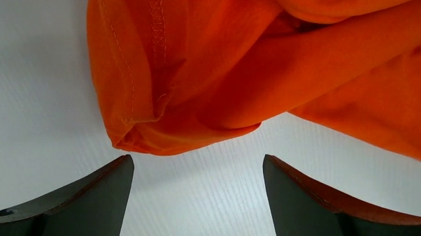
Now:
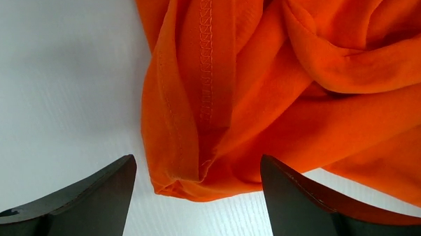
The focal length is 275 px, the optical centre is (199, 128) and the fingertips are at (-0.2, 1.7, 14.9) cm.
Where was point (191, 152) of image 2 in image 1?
[143, 88]
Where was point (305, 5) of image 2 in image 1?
out of view
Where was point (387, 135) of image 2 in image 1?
[358, 70]
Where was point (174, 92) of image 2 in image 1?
[118, 16]
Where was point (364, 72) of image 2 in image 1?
out of view
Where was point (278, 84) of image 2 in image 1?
[241, 16]
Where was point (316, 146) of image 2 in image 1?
[284, 86]
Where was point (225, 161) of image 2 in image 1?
[189, 107]
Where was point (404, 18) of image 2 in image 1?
out of view
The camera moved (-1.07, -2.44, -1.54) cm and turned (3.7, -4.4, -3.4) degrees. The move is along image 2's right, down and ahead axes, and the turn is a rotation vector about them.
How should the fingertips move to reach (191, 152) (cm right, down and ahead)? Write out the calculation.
Match in image 1: (143, 88)
Lens distortion: small
With the camera's turn undone = (143, 88) rotated by (-3.7, 4.4, 3.4) degrees = (167, 104)
Parallax in y = 104 - 152 = -48 px
Pixels from centre = 104 - 128 = -24 px
Depth = (focal length * move down - pixels from centre * move ahead) / parallax = (275 * (-2.44) - (-24) * (-1.54)) / (-48) = (-671 - 36.96) / (-48) = -707.96 / (-48) = 14.7 cm
Right of the camera = (x - centre x) * depth / focal length = (191 - 199) * 14.7 / 275 = -0.4 cm
Down from the camera = (y - centre y) * depth / focal length = (152 - 128) * 14.7 / 275 = 1.3 cm
Offset = (right, down, depth) - fingertips = (-0.4, 1.3, 14.7) - (-0.2, 1.7, 14.9) = (-0.2, -0.4, -0.2) cm
Between the fingers? yes
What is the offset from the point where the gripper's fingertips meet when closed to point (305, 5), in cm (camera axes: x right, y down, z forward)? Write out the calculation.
Match in image 1: out of view, so can't triangulate
Estimated depth ~ 13.5 cm
Right of the camera = (x - centre x) * depth / focal length = (305 - 199) * 13.5 / 275 = 5.2 cm
Down from the camera = (y - centre y) * depth / focal length = (5 - 128) * 13.5 / 275 = -6.0 cm
Offset = (right, down, depth) - fingertips = (5.2, -6.0, 13.5) - (-0.2, 1.7, 14.9) = (5.4, -7.7, -1.4) cm
Between the fingers? no
